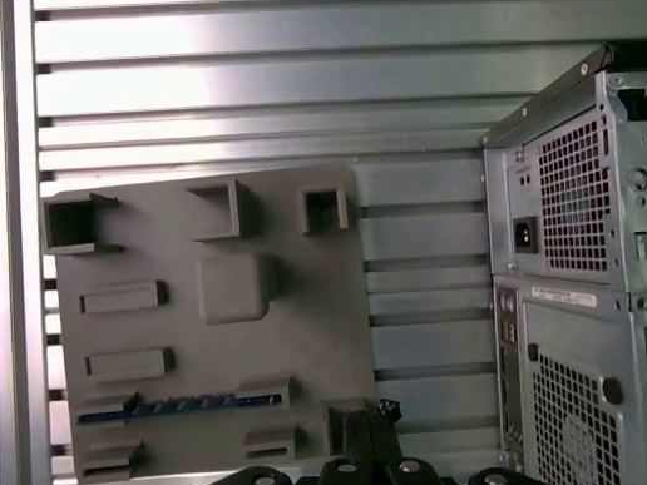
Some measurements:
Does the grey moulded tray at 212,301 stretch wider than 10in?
No
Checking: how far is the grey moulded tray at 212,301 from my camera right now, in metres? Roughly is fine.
0.21m
